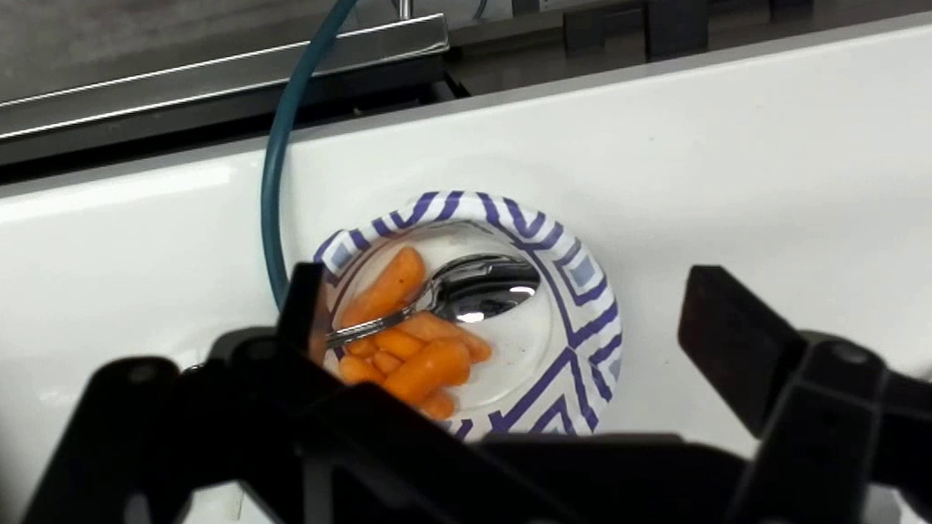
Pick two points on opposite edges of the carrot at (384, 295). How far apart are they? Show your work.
Real size ~ 4.3 cm
Edge pixels: (358, 323), (422, 258)
Size in the image = sqrt((422 - 358)**2 + (323 - 258)**2) = 91 px
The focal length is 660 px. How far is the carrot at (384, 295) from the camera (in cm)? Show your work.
Depth = focal length * real size / size in the image = 660 * 4.3 / 91 = 31.2 cm
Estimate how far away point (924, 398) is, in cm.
11.1
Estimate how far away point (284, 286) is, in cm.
30.3
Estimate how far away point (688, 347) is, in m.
0.157
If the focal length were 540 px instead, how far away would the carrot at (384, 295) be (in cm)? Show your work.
Depth = focal length * real size / size in the image = 540 * 4.3 / 91 = 25.5 cm
